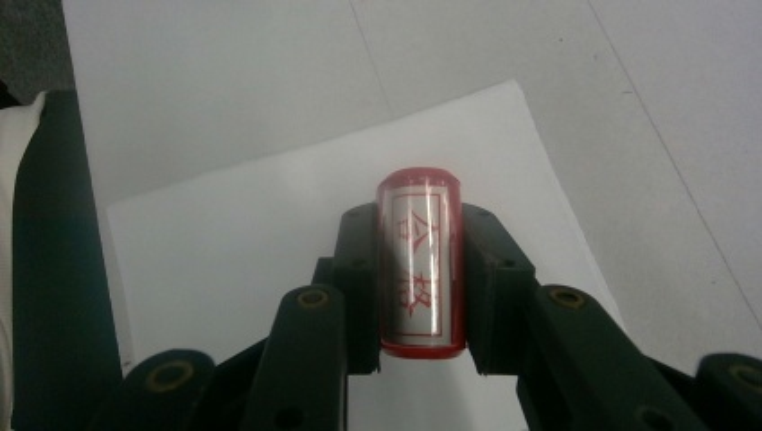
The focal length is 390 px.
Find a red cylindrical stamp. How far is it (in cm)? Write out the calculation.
Pixel: (419, 264)
Endpoints: (419, 167), (422, 358)
Apparent span = sqrt((422 - 419)**2 + (358 - 167)**2) = 191 px
True span ~ 4.3 cm
Distance = focal length * true span / apparent span = 390 * 4.3 / 191 = 8.8 cm
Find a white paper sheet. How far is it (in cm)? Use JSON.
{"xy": [270, 223], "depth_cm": 13.1}
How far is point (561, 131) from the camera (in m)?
0.142
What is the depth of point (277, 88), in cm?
14.4
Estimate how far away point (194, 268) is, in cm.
12.7
